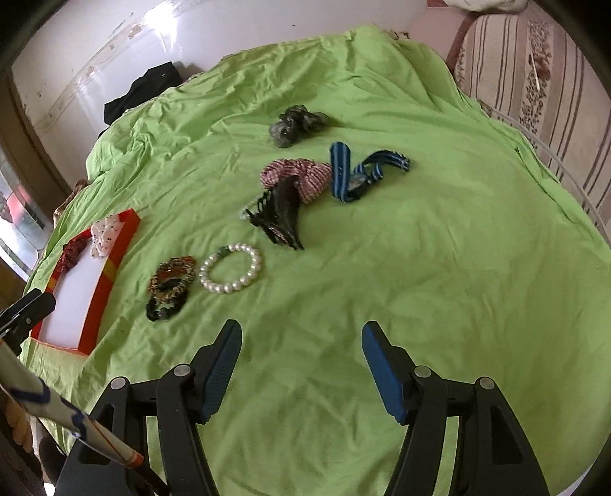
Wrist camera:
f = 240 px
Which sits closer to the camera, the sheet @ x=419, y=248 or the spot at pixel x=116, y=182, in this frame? The sheet @ x=419, y=248 sits closer.
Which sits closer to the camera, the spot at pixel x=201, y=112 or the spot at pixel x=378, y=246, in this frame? The spot at pixel x=378, y=246 sits closer.
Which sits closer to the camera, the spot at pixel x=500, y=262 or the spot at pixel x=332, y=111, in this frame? The spot at pixel x=500, y=262 sits closer.
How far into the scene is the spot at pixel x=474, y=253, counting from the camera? It's 178 mm away.
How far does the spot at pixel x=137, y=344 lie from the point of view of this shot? Approximately 200 mm.
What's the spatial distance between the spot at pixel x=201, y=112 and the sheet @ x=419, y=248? Approximately 534 mm.
